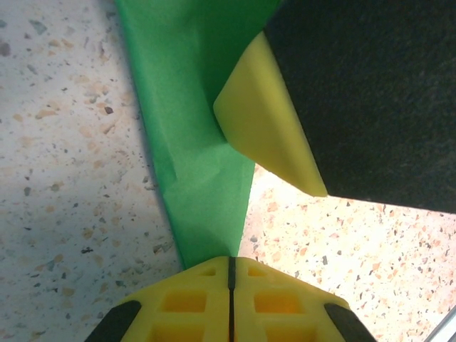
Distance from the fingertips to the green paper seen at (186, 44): 74mm.
